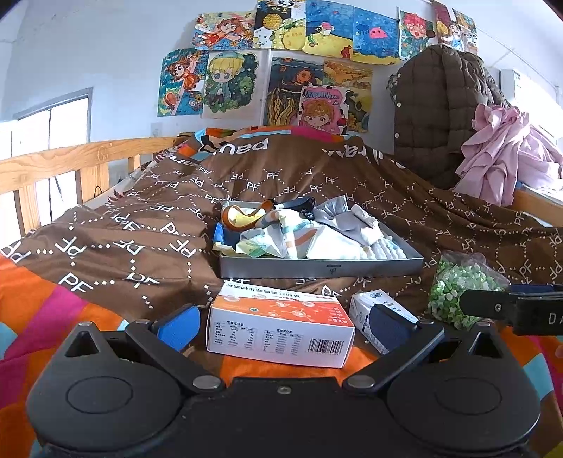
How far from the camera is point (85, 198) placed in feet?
1.50

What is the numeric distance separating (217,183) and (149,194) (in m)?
0.20

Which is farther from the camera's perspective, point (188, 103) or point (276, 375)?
point (188, 103)

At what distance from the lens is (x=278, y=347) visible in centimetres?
21.5

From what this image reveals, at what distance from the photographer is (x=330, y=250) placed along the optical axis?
424 mm

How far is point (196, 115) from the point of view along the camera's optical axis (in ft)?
3.76

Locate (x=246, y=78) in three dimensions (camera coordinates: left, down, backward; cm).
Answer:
(18.7, -80.3, -109.3)

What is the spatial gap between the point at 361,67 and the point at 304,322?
1347 millimetres

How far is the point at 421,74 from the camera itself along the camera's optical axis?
0.79m

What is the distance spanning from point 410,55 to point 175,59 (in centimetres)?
124.9

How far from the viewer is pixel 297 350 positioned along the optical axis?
0.710 ft

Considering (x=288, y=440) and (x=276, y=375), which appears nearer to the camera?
(x=288, y=440)

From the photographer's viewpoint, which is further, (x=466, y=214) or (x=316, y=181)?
(x=316, y=181)

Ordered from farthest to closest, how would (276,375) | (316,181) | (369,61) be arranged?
(369,61) → (316,181) → (276,375)

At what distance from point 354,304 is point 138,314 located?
0.836 ft

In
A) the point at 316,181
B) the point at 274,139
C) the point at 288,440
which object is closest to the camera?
the point at 288,440

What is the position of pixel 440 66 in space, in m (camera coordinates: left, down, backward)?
(-0.608, -0.691, -0.718)

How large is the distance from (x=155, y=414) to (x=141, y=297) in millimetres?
231

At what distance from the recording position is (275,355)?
21.5 cm

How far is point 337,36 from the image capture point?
1014mm

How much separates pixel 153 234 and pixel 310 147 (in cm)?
64.4

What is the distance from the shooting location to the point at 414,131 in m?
0.89

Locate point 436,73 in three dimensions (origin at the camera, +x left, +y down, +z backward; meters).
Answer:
(-0.587, -0.658, -0.740)
